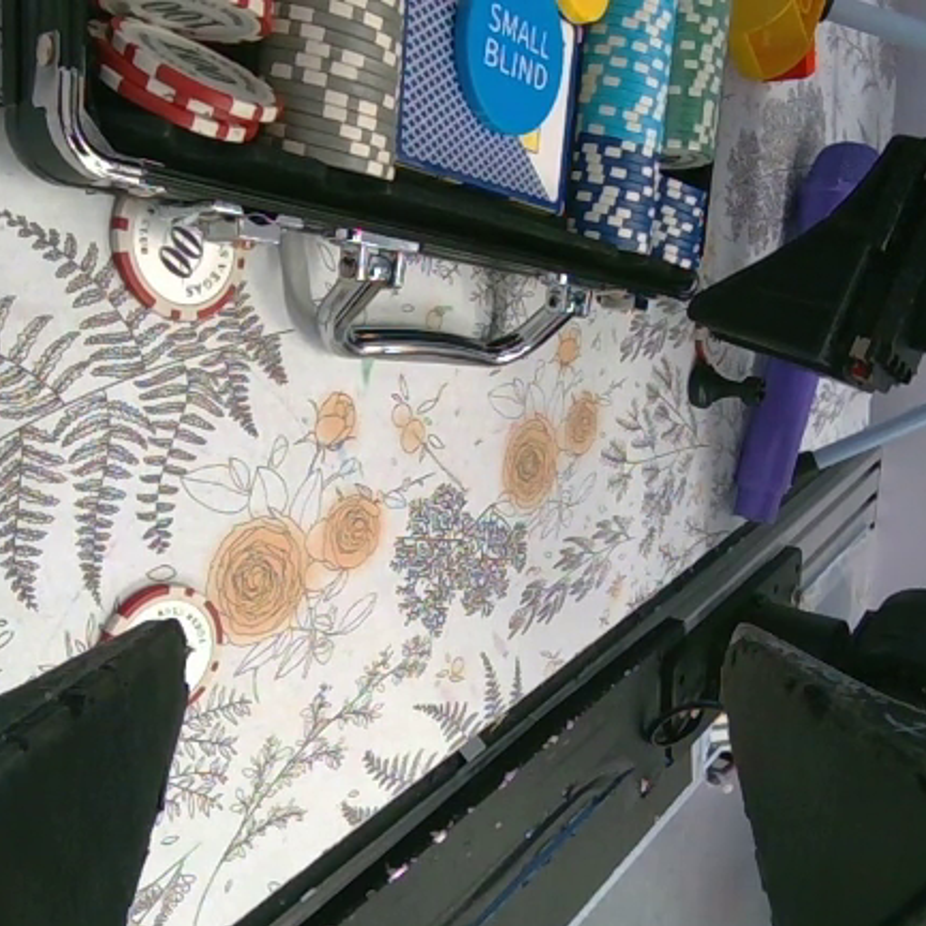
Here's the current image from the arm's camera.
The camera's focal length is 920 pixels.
the red-and-white chip at column 180, row 597 side relative to gripper (left/right) - left
the red-and-white chip at column 180, row 597 offset from the gripper tips along pointing direction - 2.8 inches
